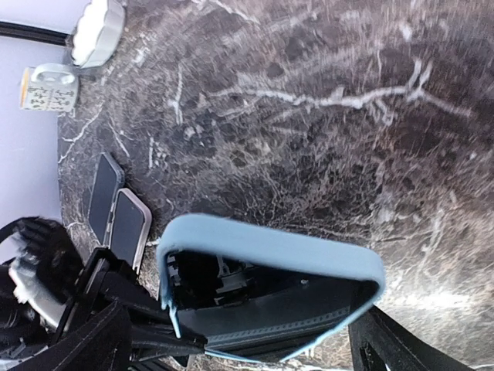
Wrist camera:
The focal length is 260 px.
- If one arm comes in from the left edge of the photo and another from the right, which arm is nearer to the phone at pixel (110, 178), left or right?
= left
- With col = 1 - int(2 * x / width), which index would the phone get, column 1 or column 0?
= column 1
